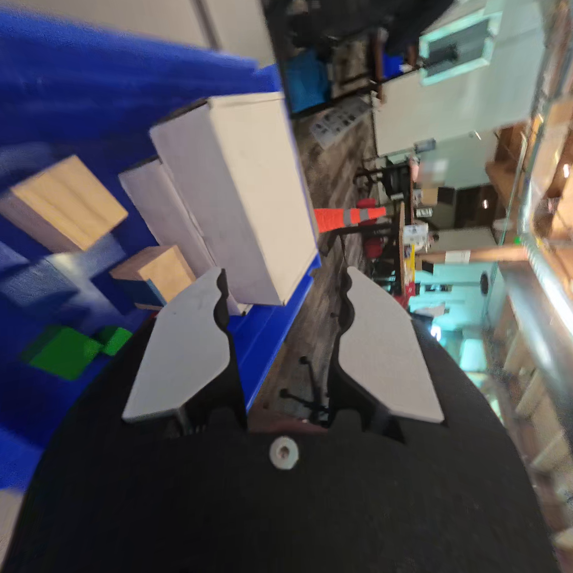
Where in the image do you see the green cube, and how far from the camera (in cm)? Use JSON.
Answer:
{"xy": [65, 353], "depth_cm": 14.5}

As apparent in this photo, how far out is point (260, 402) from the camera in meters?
1.532

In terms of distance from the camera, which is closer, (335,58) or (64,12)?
(64,12)

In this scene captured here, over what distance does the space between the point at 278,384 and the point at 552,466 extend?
601.3 cm

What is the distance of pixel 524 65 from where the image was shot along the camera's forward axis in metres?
4.287

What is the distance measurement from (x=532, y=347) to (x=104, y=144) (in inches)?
208.86

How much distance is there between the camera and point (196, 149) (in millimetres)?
154

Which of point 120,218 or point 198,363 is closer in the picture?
point 198,363

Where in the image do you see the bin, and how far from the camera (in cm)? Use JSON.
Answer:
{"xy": [93, 93], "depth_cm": 12.5}

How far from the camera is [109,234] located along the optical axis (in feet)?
0.617

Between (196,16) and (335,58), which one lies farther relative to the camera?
(335,58)

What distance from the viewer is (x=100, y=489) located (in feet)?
0.153

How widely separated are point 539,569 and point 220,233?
0.198m

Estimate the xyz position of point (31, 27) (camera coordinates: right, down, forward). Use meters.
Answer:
(-0.084, -0.085, 0.079)

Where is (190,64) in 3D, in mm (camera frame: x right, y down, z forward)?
(-57, -131, 141)

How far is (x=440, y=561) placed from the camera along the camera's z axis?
0.037 m

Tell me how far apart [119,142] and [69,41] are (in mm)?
124

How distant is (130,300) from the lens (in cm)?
20.2

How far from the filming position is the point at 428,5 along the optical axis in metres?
1.099
